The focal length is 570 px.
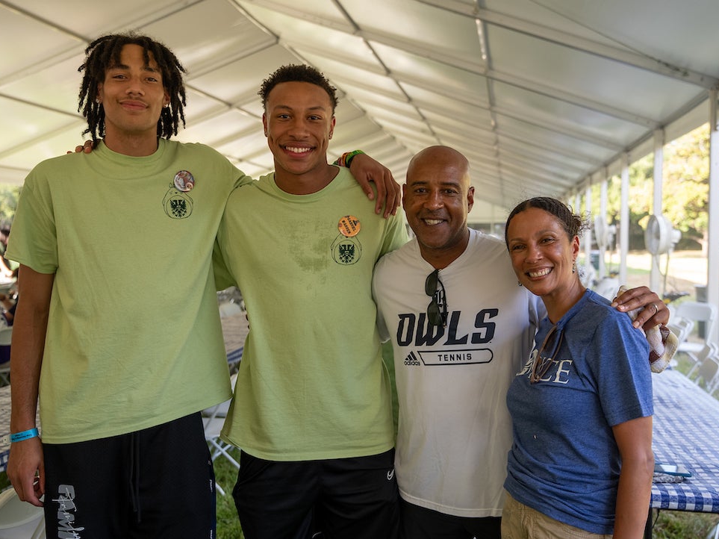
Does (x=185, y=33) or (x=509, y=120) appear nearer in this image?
(x=185, y=33)

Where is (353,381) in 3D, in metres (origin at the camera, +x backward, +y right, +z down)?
(-1.96, -0.02, 0.39)

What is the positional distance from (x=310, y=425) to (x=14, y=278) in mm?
11283

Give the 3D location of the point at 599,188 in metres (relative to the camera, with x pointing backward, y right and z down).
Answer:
(-16.42, 6.97, -2.36)

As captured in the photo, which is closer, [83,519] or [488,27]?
[83,519]

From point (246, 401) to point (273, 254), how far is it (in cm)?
52

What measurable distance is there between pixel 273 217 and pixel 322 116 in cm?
41

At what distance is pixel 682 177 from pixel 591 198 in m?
2.36

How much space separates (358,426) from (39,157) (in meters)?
11.6

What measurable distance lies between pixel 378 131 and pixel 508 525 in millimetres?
18964

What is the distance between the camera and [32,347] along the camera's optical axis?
187cm

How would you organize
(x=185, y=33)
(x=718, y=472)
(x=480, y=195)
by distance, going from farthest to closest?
(x=480, y=195) → (x=185, y=33) → (x=718, y=472)

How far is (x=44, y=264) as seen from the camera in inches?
73.0

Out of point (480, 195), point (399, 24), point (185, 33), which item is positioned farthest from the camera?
point (480, 195)

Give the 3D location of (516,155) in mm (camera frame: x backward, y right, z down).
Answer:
(-14171, 3928, -2851)

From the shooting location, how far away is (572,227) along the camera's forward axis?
5.93ft

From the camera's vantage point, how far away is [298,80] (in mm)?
2055

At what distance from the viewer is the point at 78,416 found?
178cm

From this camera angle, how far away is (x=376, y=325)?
83.6 inches

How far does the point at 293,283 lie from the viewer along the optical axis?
197 cm

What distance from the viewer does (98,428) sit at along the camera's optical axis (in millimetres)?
1784

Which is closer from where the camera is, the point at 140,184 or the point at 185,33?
the point at 140,184

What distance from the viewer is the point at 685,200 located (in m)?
14.2
